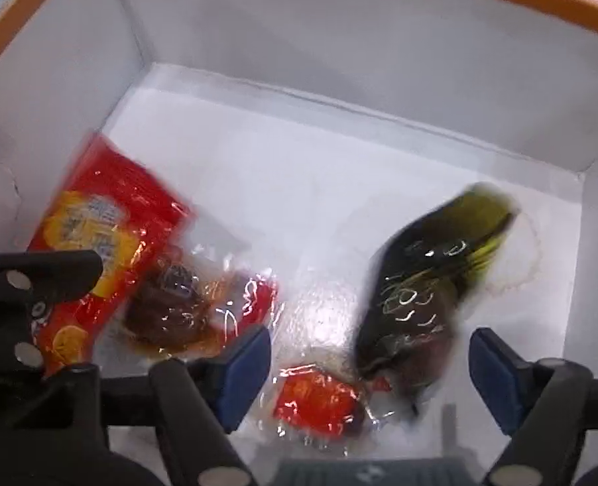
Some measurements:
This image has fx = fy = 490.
The red snack bag at (x=105, y=237) sits 0.201m from the camera.
In the real scene, pixel (x=487, y=110) and the red snack bag at (x=105, y=237) are separated by 0.190m, point to point.
From where the picture was taken, pixel (x=487, y=110) is about 0.231m away.
Pixel (x=231, y=132) has a depth from the camera of 0.272m.
Pixel (x=276, y=125) has a depth from the camera of 0.271m.
The camera's distance to pixel (x=522, y=58) comes out to 0.191m.
The depth at pixel (x=439, y=191) is 0.248m.
The camera's distance to pixel (x=106, y=352) comes out to 0.223m.
